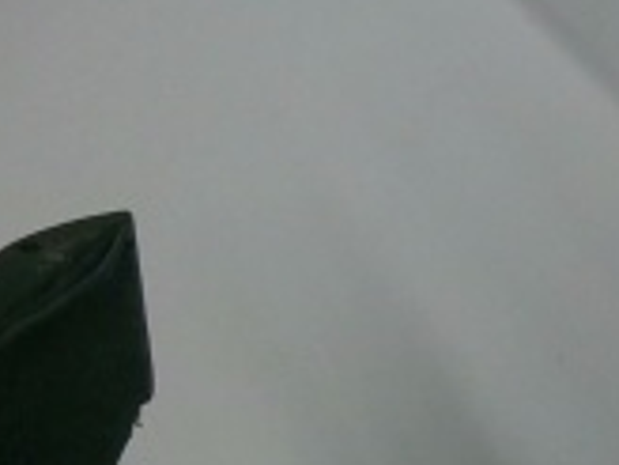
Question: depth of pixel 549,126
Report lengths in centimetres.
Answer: 21.3 centimetres.

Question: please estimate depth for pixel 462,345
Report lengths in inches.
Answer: 7.5 inches.

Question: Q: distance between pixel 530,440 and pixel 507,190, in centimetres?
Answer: 6.4 centimetres.

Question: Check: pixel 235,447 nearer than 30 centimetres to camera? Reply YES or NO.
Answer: YES.

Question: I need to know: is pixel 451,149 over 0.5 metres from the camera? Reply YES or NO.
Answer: NO.

